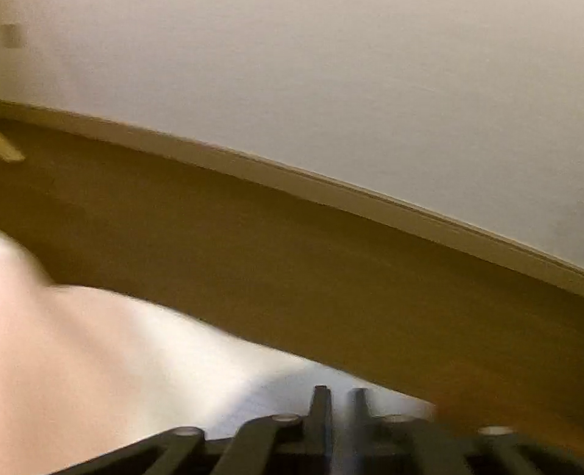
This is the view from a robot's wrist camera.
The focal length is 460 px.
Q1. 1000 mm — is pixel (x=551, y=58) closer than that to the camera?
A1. yes

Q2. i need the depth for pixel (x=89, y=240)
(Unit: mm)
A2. about 1086 mm

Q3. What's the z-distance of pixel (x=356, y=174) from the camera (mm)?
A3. about 1134 mm

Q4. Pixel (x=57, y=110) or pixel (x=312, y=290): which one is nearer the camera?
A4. pixel (x=312, y=290)

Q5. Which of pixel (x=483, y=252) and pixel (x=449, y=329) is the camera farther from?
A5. pixel (x=483, y=252)

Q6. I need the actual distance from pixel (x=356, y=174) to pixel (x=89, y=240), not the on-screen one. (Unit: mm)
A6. about 700 mm

